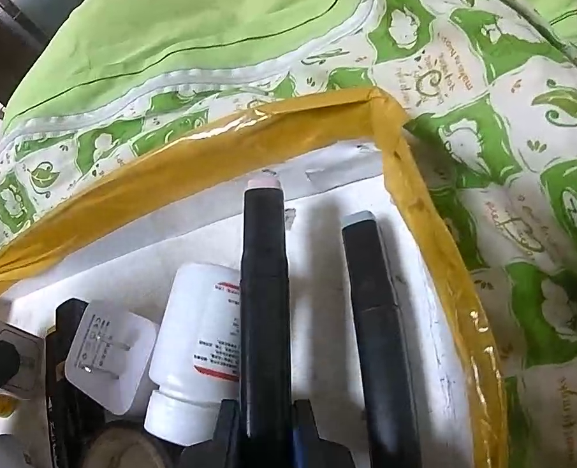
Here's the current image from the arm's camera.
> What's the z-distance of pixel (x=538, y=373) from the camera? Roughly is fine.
10 cm.
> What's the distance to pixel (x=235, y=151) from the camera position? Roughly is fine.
15 cm.
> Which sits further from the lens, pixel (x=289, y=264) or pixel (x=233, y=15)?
Pixel (x=233, y=15).
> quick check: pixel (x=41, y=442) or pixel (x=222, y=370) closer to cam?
Pixel (x=222, y=370).
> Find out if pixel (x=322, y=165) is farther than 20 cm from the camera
Nope.
